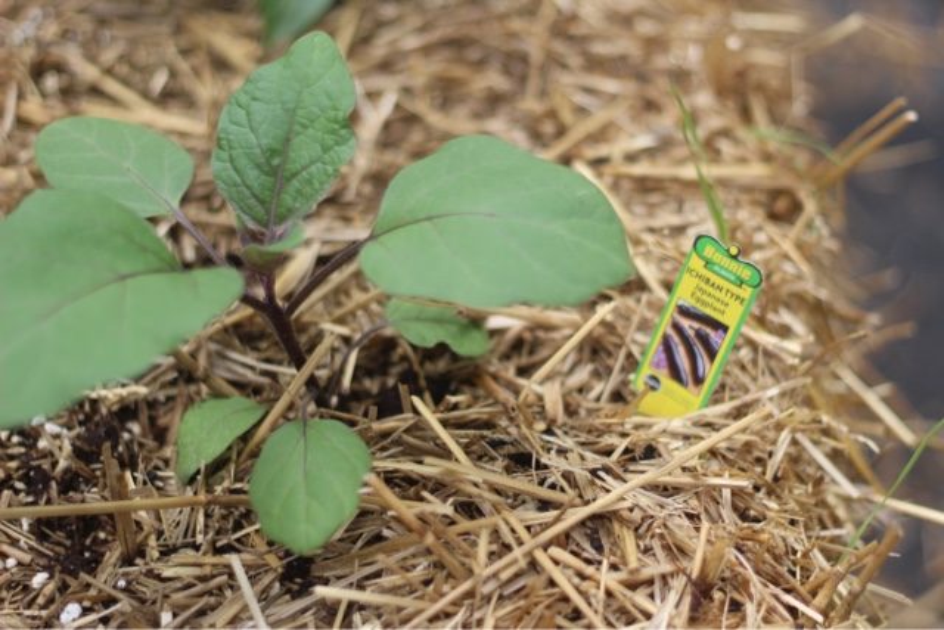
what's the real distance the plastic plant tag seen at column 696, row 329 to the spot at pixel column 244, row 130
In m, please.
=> Somewhere around 0.244 m.
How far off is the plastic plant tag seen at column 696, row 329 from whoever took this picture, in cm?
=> Somewhere near 67.3 cm.
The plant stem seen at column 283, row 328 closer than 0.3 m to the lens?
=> no
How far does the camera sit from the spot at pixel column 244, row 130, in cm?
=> It's 62.7 cm away.
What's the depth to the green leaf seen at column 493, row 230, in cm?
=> That's 56.9 cm.
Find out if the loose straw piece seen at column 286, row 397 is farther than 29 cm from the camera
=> yes
